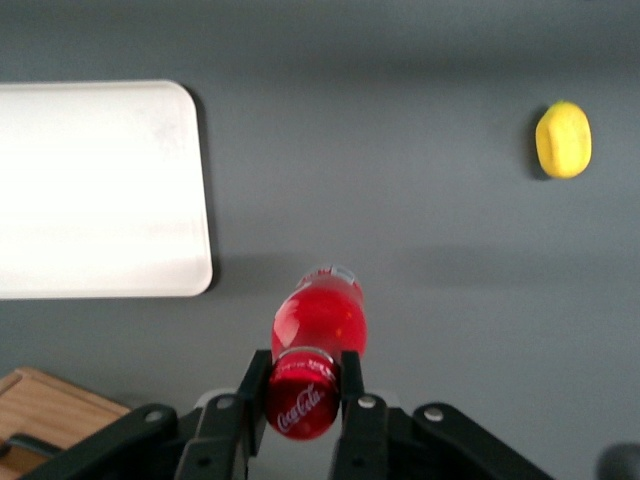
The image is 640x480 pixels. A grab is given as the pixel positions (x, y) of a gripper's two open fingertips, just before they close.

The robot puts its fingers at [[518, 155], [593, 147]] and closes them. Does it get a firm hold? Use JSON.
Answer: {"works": true}

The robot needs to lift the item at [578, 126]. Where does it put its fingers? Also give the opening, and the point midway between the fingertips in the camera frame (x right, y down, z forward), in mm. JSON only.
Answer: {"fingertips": [[518, 143], [591, 119]], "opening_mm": 86, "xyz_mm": [268, -127, 445]}

